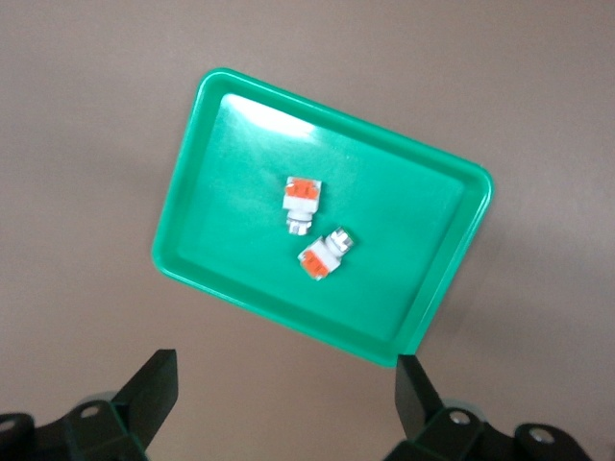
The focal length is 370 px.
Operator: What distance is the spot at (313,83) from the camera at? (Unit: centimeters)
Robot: 40.9cm.
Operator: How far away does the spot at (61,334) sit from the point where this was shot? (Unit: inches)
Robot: 20.3in.
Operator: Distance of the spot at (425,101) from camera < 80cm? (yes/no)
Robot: Yes.
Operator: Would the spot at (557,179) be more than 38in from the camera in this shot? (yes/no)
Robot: No.
